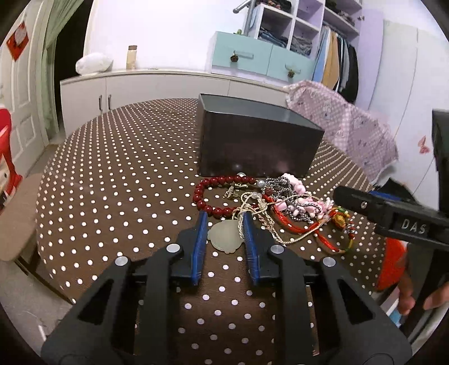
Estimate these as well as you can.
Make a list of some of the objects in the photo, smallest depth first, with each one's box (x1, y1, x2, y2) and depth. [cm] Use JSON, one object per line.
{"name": "red bead bracelet", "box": [192, 175, 256, 219], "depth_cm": 13.0}
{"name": "black box", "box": [197, 94, 324, 177], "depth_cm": 16.2}
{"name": "silver chain necklace", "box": [257, 176, 322, 224], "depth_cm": 16.9}
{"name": "pink patterned cloth", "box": [286, 81, 398, 182], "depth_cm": 74.5}
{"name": "white cabinet", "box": [106, 74, 165, 111], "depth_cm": 79.1}
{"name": "white cabinet", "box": [158, 75, 230, 99], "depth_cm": 85.8}
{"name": "beige bottle", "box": [126, 45, 137, 70], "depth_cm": 90.4}
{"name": "white cabinet", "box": [228, 81, 287, 107], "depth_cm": 96.8}

